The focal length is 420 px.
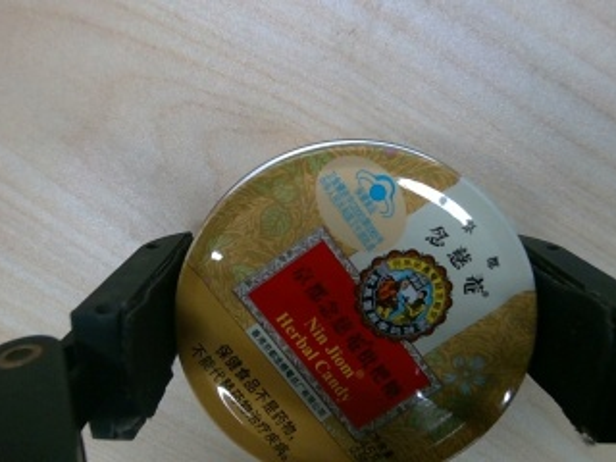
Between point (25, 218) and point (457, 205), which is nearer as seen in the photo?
point (457, 205)

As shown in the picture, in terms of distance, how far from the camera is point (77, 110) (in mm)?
98

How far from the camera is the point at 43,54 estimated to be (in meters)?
0.095

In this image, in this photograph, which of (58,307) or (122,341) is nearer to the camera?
(122,341)

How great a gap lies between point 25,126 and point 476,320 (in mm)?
107

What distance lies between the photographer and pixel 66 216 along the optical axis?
10.3 cm

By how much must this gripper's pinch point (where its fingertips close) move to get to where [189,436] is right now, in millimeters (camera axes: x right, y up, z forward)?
(-41, -50, 2)

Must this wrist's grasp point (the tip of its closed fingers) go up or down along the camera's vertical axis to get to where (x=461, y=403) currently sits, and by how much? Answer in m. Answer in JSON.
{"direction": "down", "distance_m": 0.024}

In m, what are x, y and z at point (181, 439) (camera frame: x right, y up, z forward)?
(-0.035, -0.057, 0.114)

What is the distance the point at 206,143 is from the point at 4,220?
5.5 cm

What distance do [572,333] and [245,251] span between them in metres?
0.055

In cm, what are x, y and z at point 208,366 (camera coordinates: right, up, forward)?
(-1.7, -2.4, 7.3)

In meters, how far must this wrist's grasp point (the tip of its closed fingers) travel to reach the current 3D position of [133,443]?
0.076

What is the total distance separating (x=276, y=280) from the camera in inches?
2.69

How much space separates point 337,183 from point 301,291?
0.73 inches

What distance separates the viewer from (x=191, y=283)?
7.1 cm

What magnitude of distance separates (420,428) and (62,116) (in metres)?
0.102

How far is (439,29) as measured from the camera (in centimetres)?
9.2

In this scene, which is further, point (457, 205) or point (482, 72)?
point (482, 72)

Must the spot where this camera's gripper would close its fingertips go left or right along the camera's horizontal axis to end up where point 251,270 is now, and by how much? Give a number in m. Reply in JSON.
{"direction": "left", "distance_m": 0.018}

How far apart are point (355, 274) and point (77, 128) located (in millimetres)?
76

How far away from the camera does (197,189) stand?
10.1 centimetres

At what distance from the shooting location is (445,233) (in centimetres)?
6.6

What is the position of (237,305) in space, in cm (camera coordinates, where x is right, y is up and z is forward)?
(-1.2, -1.2, 7.0)

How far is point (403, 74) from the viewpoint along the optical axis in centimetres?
9.4
